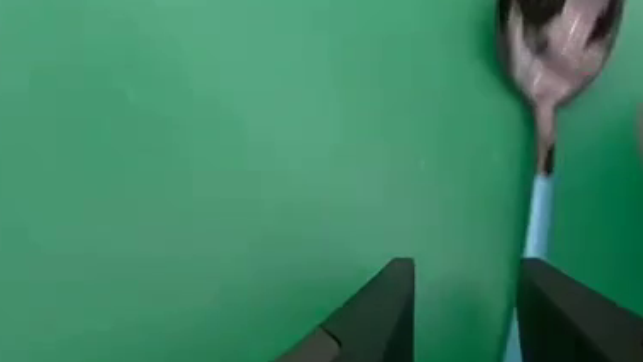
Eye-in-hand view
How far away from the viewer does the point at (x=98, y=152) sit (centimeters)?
Somewhere near 12.5 cm.
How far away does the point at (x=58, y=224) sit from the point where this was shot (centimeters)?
Approximately 12.1 cm.
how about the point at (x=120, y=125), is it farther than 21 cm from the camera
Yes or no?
no
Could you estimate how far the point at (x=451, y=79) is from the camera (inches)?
It's about 5.3 in away.
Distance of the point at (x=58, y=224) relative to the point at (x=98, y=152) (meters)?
Best guess: 0.016 m.
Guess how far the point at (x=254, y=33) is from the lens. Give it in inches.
5.3 in.
